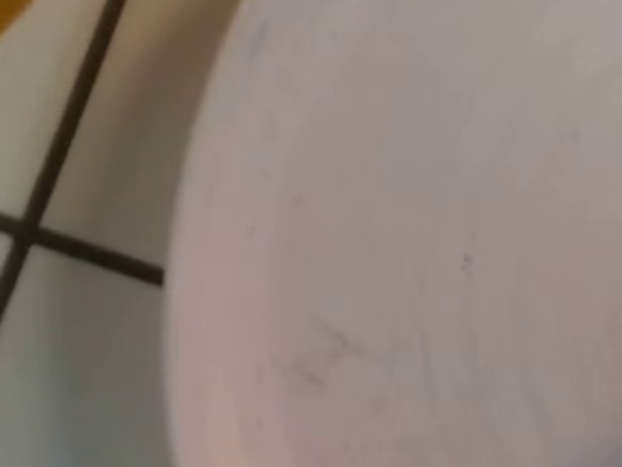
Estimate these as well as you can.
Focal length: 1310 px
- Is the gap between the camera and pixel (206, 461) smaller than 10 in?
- yes
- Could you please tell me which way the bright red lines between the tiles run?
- The lines are dark, not red.
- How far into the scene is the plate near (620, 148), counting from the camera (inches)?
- 7.4 in
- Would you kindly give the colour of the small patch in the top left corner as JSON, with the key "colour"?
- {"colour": "orange"}
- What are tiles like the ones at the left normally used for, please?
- Covering floors, walls or counters.
